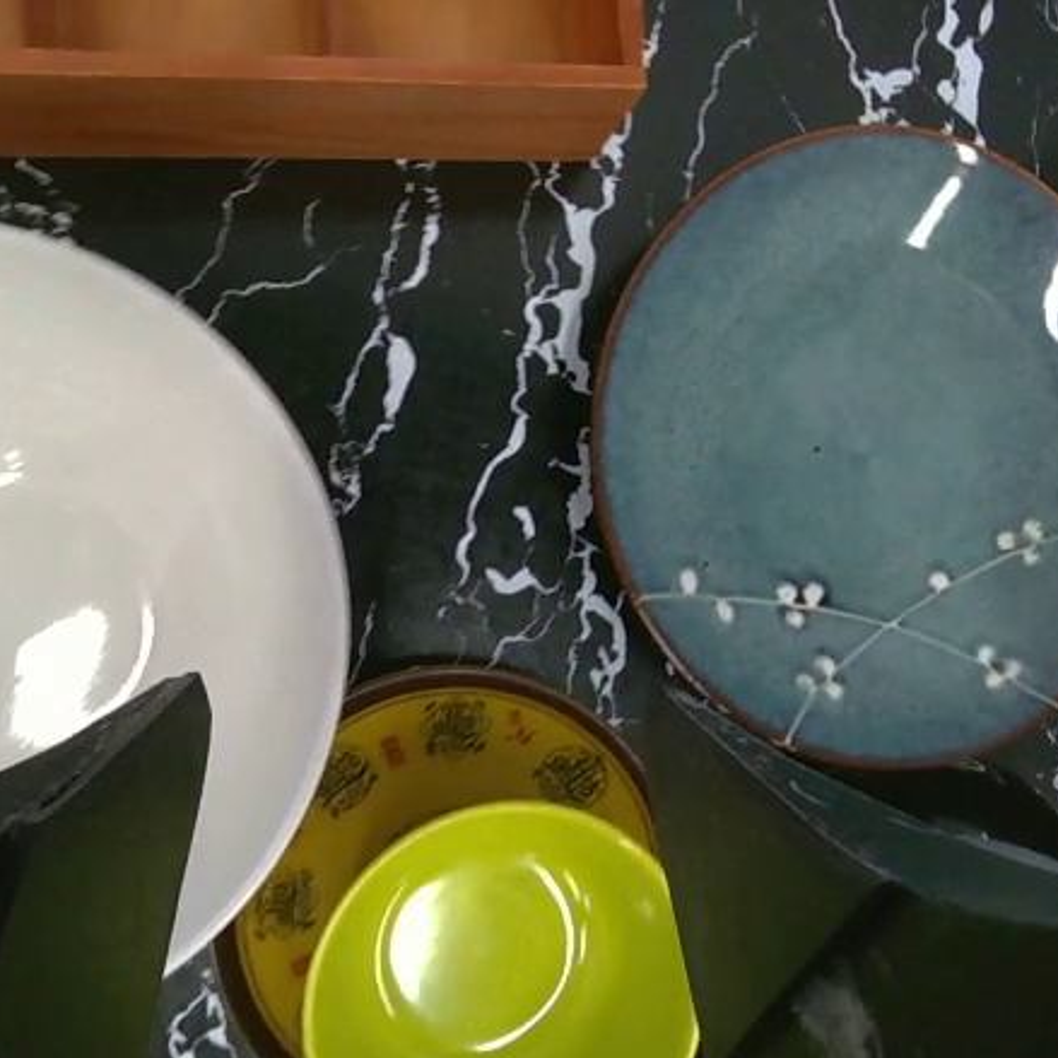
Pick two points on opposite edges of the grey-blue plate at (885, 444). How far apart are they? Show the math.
True size ≈ 20.8 cm
Opposite edges: (882, 131), (882, 765)
Apparent size = 765 - 131 = 634 px
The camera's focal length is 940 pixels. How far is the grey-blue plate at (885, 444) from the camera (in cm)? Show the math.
Depth = focal length · true size / apparent size = 940 · 20.8 / 634 = 30.8 cm
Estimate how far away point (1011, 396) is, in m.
0.331
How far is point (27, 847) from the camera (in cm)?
8.2
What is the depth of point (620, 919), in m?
0.286
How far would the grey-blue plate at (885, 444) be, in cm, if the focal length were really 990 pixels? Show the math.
Depth = focal length · true size / apparent size = 990 · 20.8 / 634 = 32.5 cm
